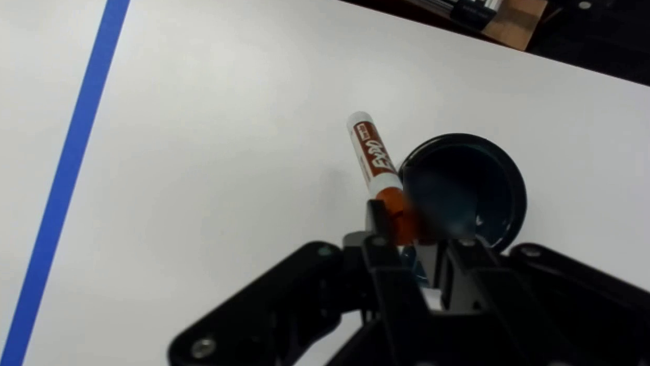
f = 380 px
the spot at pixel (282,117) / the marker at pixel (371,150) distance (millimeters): 206
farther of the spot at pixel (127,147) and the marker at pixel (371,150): spot at pixel (127,147)
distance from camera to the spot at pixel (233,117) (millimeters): 398
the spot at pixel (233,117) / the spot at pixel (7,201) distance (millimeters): 255
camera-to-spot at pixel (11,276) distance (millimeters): 406
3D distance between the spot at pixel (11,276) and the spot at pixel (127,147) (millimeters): 184
